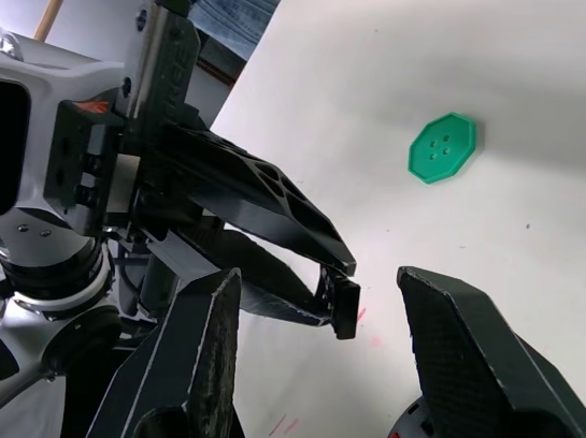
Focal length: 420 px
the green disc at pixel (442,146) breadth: 45mm.
